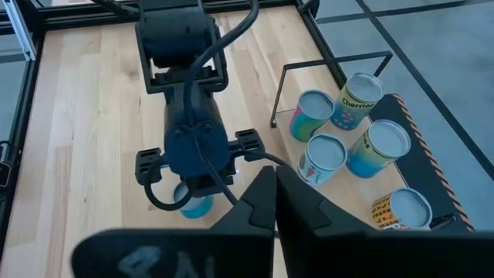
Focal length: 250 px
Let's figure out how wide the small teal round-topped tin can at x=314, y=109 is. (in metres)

I'd put it at 0.056 m.

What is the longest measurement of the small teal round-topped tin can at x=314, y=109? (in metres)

Approximately 0.102 m.

